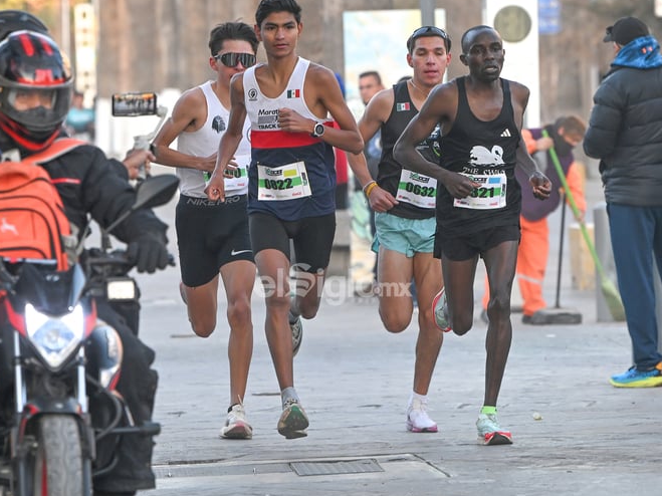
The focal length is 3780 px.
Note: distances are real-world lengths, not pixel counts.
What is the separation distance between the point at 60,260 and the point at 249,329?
24.8 feet

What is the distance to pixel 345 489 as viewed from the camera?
15649mm

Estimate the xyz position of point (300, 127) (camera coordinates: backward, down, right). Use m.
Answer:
(-18.45, -0.59, -0.15)

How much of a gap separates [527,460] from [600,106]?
5831mm

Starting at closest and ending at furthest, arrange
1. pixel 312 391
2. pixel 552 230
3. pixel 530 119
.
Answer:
pixel 312 391, pixel 530 119, pixel 552 230

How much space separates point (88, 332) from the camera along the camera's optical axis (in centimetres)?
1126

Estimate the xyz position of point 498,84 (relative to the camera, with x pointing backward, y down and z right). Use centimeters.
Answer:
(-1848, -80, 82)

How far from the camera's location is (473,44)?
59.3ft

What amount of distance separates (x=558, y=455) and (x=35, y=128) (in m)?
5.52

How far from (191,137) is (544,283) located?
1712 cm

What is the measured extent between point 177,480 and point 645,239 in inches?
255

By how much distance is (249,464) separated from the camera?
17.1m

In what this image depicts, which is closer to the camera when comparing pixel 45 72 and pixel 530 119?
pixel 45 72

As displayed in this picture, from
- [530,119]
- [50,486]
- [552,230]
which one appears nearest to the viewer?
[50,486]

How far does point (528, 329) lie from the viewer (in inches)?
1160

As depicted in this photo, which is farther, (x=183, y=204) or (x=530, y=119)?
(x=530, y=119)

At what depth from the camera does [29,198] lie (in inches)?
463

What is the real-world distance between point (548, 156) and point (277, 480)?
53.9 ft

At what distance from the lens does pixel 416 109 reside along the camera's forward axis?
65.3ft

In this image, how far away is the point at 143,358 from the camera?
11980mm

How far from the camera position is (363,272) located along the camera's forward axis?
119 feet

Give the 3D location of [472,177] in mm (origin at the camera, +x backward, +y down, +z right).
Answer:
(-18304, -342, 685)
